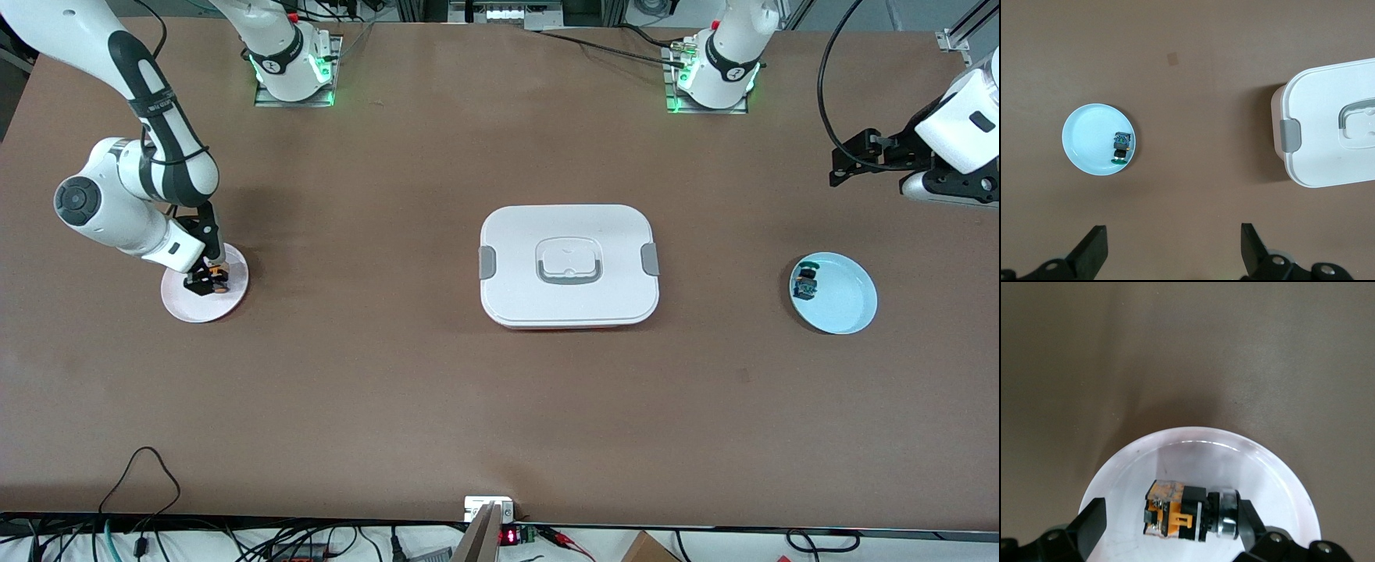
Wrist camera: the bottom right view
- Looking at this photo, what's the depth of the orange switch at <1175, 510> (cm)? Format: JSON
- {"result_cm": 15.0}
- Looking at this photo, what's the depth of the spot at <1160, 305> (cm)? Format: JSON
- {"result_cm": 17.4}
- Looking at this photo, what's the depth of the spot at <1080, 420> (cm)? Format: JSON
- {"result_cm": 18.8}
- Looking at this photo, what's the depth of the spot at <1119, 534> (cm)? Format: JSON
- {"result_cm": 18.8}
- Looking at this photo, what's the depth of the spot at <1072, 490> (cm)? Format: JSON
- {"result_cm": 19.4}
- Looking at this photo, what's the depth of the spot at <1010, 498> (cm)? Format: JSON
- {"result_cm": 19.9}
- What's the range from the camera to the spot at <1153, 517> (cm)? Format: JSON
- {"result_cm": 15.0}
